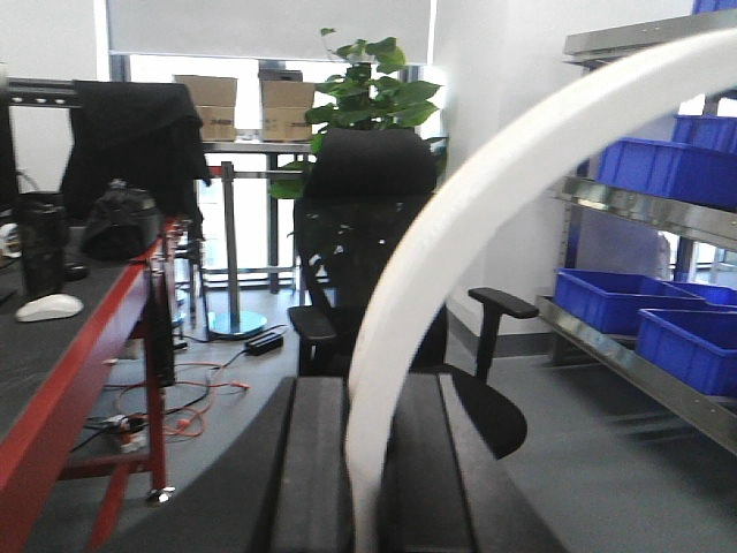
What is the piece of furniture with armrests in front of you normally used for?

It is normally used for sitting on, such as when working at a desk.

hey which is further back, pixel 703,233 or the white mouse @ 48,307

pixel 703,233

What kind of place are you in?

You are in an indoor workspace that looks like a workshop or lab.

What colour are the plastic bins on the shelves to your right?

The plastic bins are blue.

